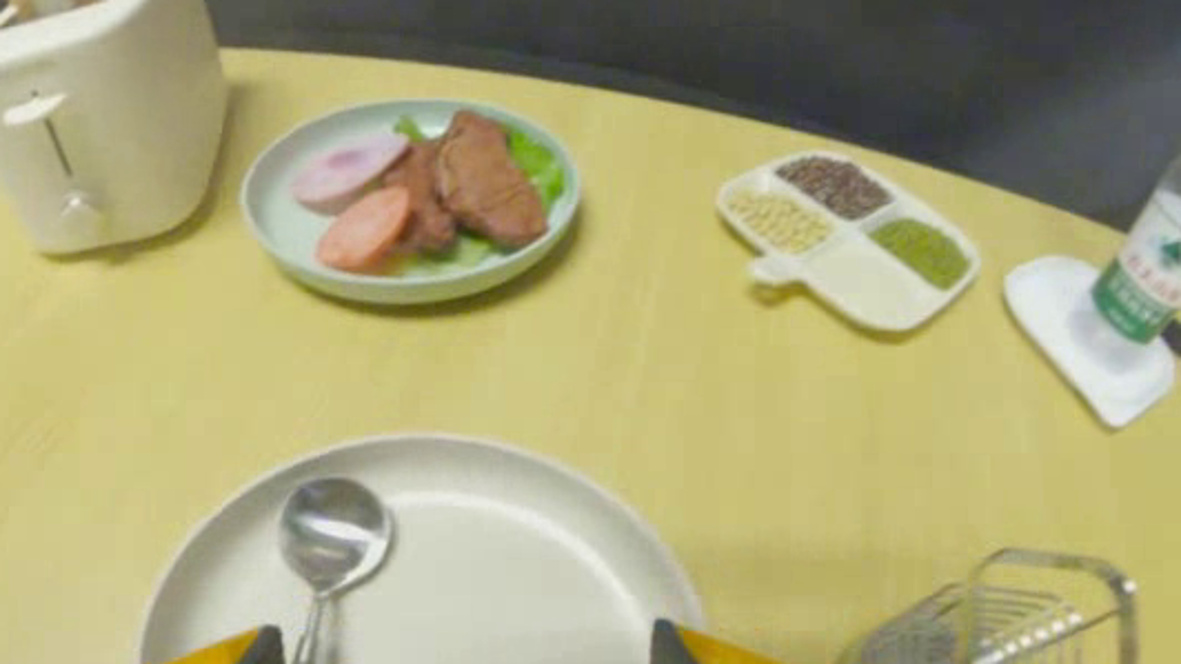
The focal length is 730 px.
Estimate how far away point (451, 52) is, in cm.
64.1
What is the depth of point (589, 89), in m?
0.596
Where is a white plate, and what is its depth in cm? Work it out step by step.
Pixel: (287, 225)
Edges: (243, 200), (578, 200)
Size in pixels = 578 - 243 = 335 px
Real size ≈ 21.6 cm
Distance = focal length * real size / size in pixels = 730 * 21.6 / 335 = 47.1 cm
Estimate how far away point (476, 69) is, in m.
0.648
